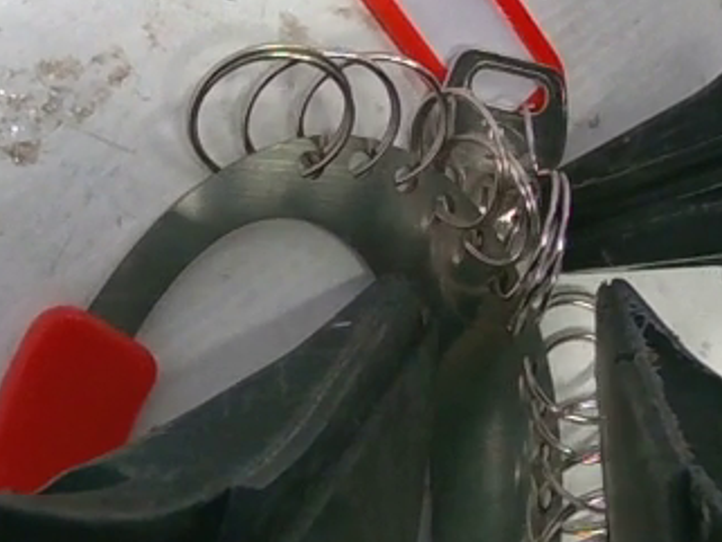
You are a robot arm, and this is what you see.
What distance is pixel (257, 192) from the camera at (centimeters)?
14.8 centimeters

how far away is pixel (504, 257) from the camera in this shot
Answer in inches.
5.9 inches

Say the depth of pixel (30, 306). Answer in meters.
0.137 meters

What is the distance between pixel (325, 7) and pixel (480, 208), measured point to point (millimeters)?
39 millimeters

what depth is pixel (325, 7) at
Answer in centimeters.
15.1 centimeters

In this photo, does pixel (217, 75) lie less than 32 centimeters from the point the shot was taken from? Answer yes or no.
Yes

